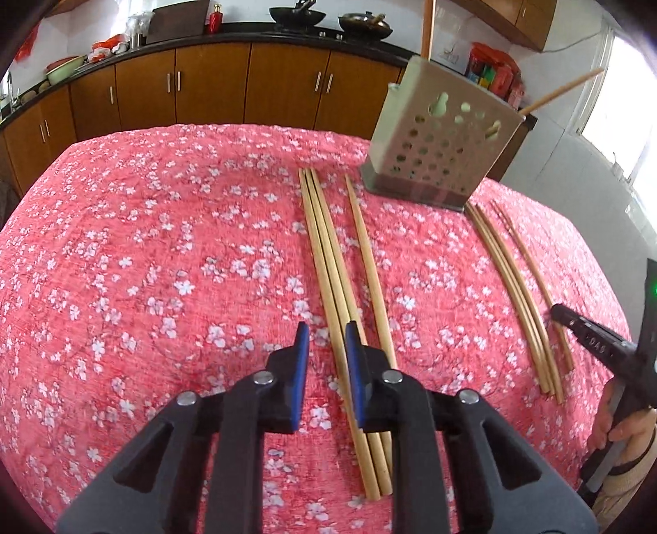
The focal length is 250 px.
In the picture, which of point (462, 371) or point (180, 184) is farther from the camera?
point (180, 184)

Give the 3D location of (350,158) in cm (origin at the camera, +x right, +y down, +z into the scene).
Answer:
(2.7, -13.0, 27.9)

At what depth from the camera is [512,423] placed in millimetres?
119

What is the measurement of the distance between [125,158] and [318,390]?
1.028 ft

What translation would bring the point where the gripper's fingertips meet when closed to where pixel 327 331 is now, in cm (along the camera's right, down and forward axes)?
(0.0, 0.1, 1.2)

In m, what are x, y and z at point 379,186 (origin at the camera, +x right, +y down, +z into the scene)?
(0.051, -0.081, 0.236)

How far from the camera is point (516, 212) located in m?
0.34

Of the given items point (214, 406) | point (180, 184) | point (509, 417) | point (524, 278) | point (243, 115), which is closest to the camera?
point (214, 406)

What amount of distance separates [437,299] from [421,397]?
0.12m

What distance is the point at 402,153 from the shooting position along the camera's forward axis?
0.21 meters

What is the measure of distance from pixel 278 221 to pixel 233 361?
111 mm

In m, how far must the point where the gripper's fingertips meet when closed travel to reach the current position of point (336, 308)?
0.02

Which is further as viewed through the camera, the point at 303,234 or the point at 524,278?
the point at 524,278

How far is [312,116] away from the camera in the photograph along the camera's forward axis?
1.15m

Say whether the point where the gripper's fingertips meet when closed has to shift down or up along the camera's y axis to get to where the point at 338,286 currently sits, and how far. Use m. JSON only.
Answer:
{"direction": "up", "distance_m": 0.024}

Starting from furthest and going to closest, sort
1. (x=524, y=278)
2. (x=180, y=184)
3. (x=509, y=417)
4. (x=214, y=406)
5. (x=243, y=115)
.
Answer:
1. (x=243, y=115)
2. (x=524, y=278)
3. (x=180, y=184)
4. (x=509, y=417)
5. (x=214, y=406)

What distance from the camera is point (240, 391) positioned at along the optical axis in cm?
6.7

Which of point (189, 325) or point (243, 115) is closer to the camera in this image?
point (189, 325)

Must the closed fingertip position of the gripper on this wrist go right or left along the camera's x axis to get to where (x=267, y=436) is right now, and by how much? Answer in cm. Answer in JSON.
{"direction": "left", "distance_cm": 2.8}

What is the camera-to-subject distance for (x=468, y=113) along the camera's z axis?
165 mm

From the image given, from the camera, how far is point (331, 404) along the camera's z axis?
11.6 centimetres

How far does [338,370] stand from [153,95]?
1.46 m

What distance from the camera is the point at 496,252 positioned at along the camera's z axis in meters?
0.23

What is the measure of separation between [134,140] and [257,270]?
11.22 inches

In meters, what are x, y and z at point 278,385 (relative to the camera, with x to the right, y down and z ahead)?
(-0.016, 0.037, 0.073)

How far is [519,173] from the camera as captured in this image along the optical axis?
4.676ft

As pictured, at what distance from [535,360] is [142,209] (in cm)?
36.3
